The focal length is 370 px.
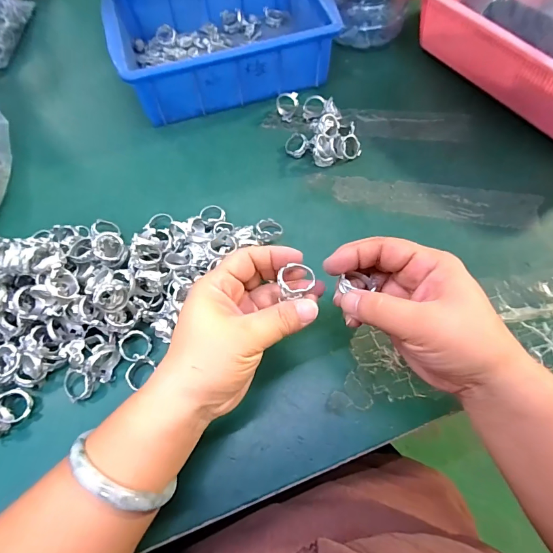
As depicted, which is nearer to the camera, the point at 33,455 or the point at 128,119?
the point at 33,455

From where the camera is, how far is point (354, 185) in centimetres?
38.6

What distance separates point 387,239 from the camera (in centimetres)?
23.9

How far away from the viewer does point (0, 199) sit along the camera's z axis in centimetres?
39.0

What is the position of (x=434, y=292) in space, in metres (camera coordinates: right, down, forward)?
(0.094, 0.010, 0.220)

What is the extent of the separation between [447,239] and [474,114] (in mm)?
181

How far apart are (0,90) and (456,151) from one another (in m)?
0.57

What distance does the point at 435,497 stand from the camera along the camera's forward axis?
342 millimetres

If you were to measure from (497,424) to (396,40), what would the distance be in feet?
1.54

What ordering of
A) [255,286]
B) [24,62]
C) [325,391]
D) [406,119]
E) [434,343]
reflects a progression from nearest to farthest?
[434,343], [255,286], [325,391], [406,119], [24,62]

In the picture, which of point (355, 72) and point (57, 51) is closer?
point (355, 72)

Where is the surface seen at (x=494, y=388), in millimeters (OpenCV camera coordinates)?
(123, 63, 209)

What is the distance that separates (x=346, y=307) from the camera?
240mm

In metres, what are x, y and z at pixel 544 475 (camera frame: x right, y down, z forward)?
(0.157, 0.117, 0.217)

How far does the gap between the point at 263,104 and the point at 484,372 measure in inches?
14.87

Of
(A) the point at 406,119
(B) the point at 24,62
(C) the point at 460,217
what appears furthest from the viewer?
(B) the point at 24,62

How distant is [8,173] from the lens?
407mm

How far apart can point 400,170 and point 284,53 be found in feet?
0.58

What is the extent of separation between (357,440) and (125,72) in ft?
1.32

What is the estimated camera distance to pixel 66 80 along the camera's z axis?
489 mm

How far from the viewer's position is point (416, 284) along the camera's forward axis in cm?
23.0

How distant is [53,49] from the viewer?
51.6 centimetres

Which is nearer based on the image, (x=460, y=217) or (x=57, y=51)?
(x=460, y=217)
